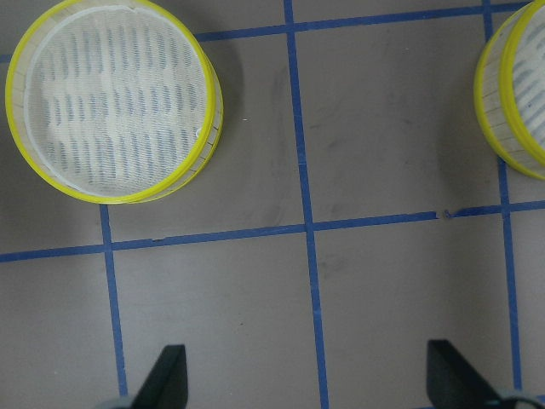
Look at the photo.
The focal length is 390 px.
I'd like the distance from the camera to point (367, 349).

18.9 in

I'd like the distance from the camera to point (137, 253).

18.7 in

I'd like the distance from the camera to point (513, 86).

17.5 in

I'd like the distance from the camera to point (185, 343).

18.9 in

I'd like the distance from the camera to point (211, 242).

18.7 in

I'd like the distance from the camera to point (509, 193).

18.7 in

